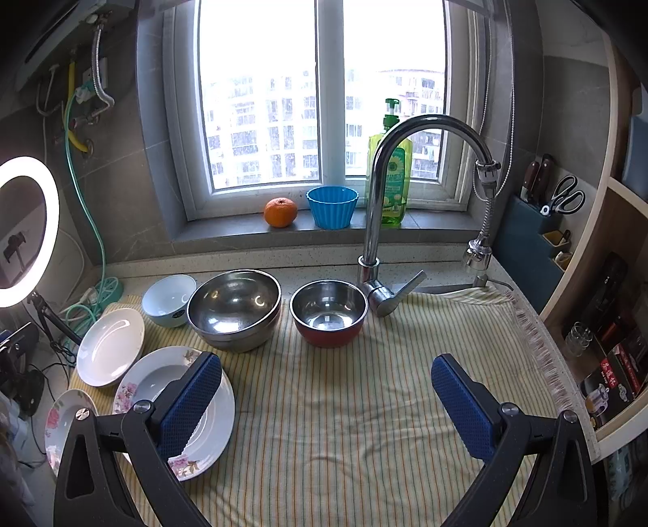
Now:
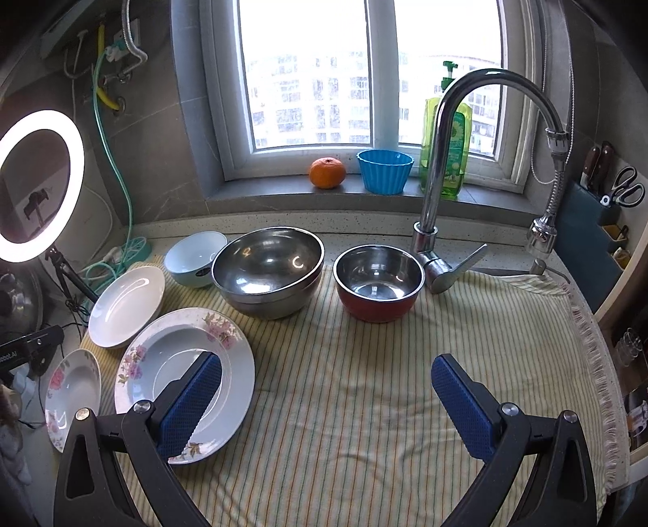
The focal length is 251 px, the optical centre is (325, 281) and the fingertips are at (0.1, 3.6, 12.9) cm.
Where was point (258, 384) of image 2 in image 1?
[238, 407]
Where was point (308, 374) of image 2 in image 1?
[278, 395]
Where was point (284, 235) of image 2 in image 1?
[246, 278]
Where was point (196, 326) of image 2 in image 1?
[178, 362]
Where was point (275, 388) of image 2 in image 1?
[252, 409]
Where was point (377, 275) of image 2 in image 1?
[328, 306]
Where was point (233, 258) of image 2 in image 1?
[203, 301]
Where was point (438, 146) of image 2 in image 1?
[374, 190]
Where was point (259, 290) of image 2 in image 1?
[229, 329]
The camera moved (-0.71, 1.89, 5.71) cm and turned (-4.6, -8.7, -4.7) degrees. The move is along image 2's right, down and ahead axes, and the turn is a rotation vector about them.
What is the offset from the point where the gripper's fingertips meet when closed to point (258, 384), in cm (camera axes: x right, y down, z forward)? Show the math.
In image 1: (238, 407)
Lens distortion: too large to triangulate
Depth ≈ 25.7 cm
Right of the camera ≈ -7.5 cm
Down from the camera ≈ 11.4 cm
Offset = (right, down, depth) - fingertips = (-7.5, 11.4, 25.7) - (0.1, 3.6, 12.9) = (-7.6, 7.8, 12.8) cm
Would the fingertips close on that exact spot? no
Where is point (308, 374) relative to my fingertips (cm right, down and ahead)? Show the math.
In image 1: (278, 395)
Lens distortion: small
Without the rotation = (278, 395) rotated by (4.6, 8.7, 4.7) degrees = (310, 367)
Shift in y = 367 - 374 = -7 px, too small to triangulate
Depth ≈ 26.0 cm
Right of the camera ≈ -1.8 cm
Down from the camera ≈ 10.1 cm
Offset = (right, down, depth) - fingertips = (-1.8, 10.1, 26.0) - (0.1, 3.6, 12.9) = (-1.9, 6.5, 13.1) cm
Would the fingertips close on that exact spot? no
